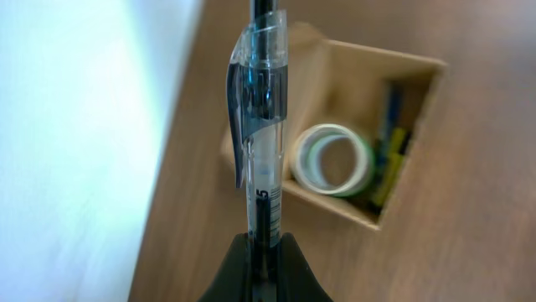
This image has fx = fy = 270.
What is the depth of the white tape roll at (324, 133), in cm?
35.7
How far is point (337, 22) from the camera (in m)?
0.434
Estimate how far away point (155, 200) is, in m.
0.578
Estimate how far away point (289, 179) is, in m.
0.389
